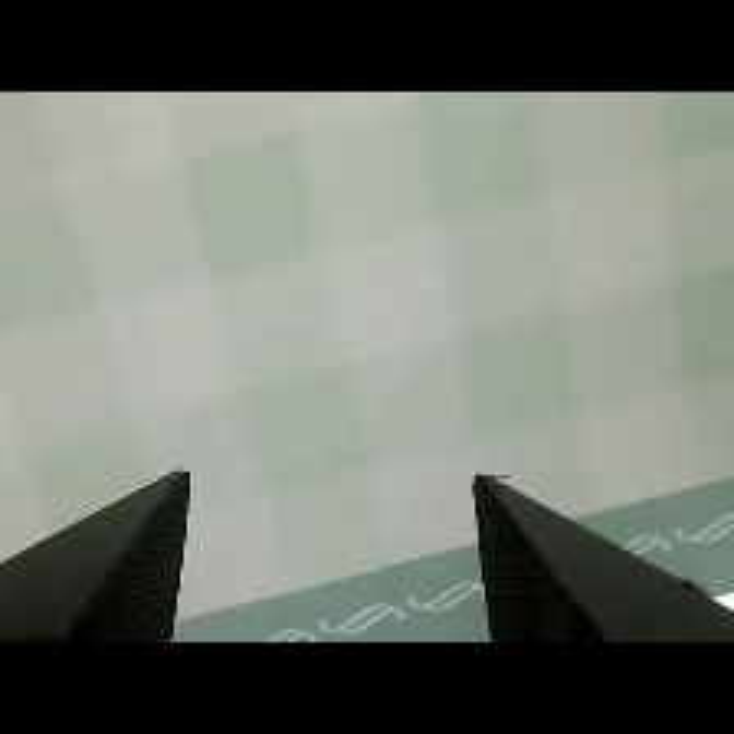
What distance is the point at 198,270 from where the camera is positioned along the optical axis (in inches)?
10.16

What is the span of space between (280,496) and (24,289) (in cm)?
11.1

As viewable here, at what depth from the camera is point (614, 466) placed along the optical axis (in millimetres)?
284

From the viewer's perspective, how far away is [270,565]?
0.941ft

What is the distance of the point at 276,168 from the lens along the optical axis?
251 mm

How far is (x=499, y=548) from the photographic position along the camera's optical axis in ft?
0.349

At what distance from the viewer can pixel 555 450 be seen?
28.1 cm

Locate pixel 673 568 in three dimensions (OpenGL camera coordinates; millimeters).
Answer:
(125, -71, -296)

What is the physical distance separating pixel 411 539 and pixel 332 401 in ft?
0.196

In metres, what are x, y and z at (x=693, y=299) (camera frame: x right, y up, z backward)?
(0.120, 0.027, -0.270)

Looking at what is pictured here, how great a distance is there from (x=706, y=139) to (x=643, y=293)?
0.172ft

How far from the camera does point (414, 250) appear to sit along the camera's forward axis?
10.23 inches

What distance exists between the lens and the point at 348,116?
0.811ft

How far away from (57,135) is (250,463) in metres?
0.124

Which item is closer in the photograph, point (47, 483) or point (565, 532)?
point (565, 532)

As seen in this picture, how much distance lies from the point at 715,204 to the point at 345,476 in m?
0.155

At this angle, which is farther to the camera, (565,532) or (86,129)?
(86,129)

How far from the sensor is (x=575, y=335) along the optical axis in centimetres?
27.1

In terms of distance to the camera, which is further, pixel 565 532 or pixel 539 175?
pixel 539 175

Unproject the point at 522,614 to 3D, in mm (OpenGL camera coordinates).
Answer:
(22, -28, -95)

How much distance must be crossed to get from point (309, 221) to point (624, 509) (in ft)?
0.508
